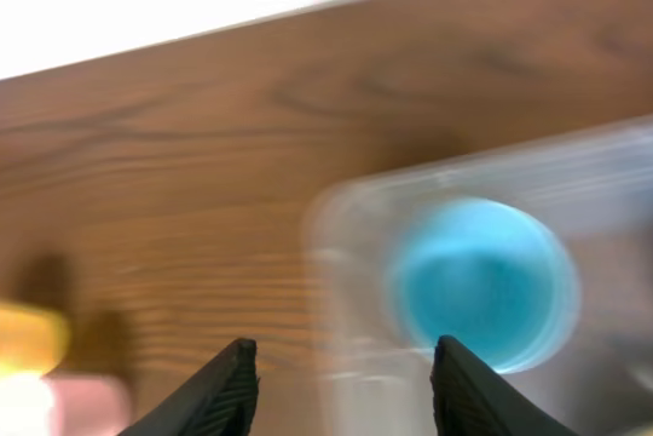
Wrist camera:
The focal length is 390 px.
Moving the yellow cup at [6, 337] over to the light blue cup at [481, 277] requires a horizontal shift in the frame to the right.
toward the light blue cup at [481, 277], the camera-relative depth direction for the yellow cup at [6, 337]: closer
